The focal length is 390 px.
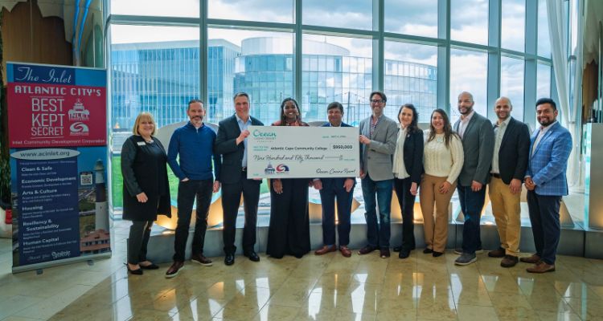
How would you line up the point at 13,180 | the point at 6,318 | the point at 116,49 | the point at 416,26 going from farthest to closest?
the point at 416,26
the point at 116,49
the point at 13,180
the point at 6,318

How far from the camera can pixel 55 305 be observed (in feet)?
8.72

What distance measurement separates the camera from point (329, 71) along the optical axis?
5070 mm

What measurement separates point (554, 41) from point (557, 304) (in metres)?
4.20

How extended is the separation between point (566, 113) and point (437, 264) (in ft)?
9.31

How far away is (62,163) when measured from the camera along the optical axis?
3416 mm

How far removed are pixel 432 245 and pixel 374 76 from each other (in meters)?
2.48

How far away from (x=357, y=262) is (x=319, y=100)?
2.27 m

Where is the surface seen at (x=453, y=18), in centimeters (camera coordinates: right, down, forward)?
(225, -212, 573)

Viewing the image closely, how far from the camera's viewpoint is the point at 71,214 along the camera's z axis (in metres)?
3.49

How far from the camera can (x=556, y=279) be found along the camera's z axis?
3105mm

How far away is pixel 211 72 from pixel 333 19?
1.73m

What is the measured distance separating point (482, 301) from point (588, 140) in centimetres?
213

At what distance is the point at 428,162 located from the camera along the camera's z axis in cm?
361

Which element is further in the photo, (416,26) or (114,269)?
(416,26)

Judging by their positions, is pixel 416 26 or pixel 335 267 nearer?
pixel 335 267

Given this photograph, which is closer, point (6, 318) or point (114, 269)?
point (6, 318)

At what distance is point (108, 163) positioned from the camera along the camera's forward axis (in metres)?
3.68

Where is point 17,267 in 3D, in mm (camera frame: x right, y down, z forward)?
(-2433, 919, 3299)

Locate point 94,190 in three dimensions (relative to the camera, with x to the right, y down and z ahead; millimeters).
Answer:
(-1933, 281, 3598)

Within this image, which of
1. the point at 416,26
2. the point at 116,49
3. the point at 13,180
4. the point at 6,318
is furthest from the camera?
the point at 416,26

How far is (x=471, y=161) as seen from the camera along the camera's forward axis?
353cm

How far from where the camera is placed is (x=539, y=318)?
7.93 ft
